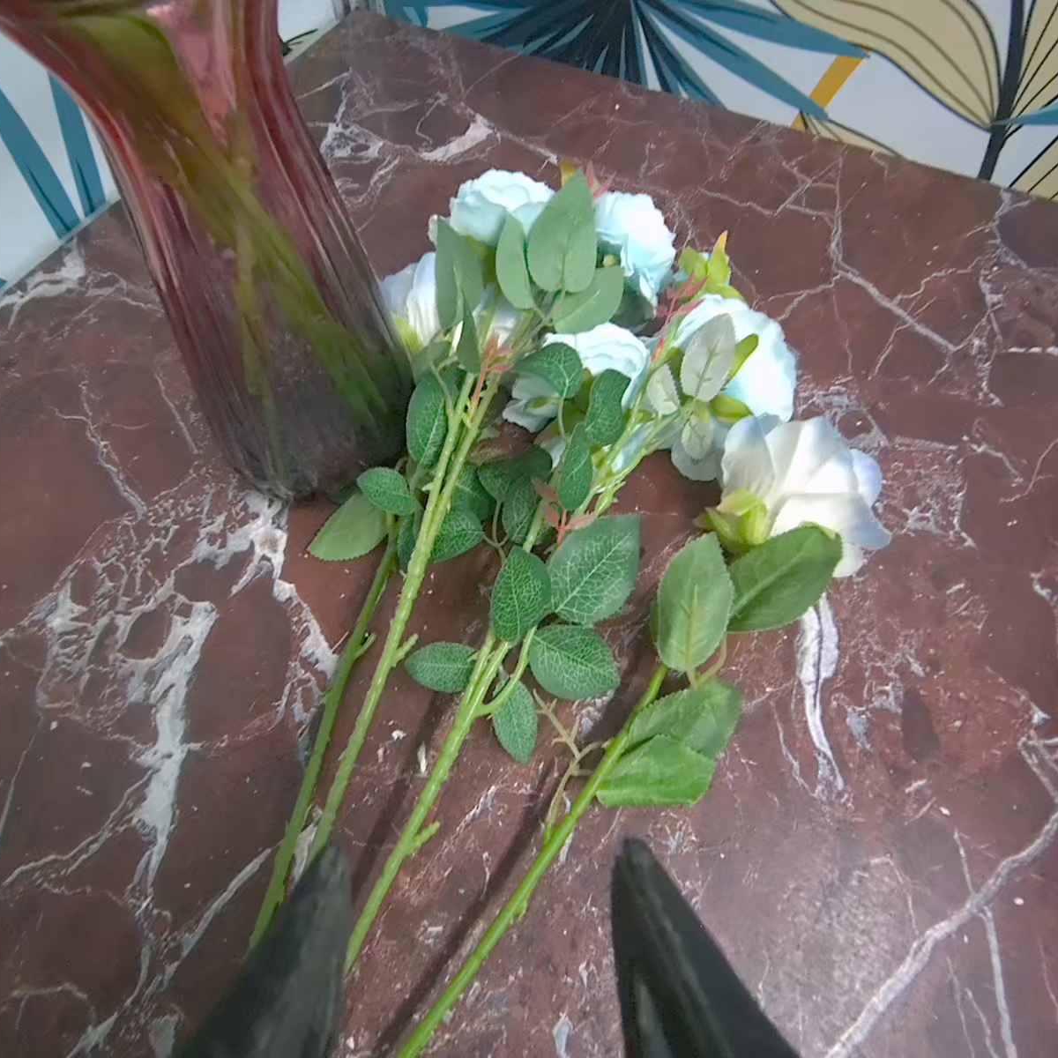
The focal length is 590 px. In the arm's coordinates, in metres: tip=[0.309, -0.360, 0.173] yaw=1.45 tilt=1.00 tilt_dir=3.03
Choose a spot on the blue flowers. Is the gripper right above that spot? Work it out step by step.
Blue flowers: at (760, 368)
Going straight down, the gripper lands at: (490, 886)
Error right in the image: about 0.129 m
Error up in the image: about 0.194 m
Image right, in the arm's axes = (cos(yaw), sin(yaw)) = (cos(1.45), sin(1.45)) = (0.121, 0.993)
Image up, in the arm's axes = (-sin(yaw), cos(yaw)) = (-0.993, 0.121)
Move = error right * image right + error up * image up = 0.129 * (0.121, 0.993) + 0.194 * (-0.993, 0.121) = (-0.177, 0.152) m
Target = tip + move = (0.309, -0.360) + (-0.177, 0.152) = (0.132, -0.208) m
Distance to move = sqrt((-0.177)^2 + 0.152^2) = 0.233 m
Lined up (within 0.02 m)? 0.233 >= 0.02, so no
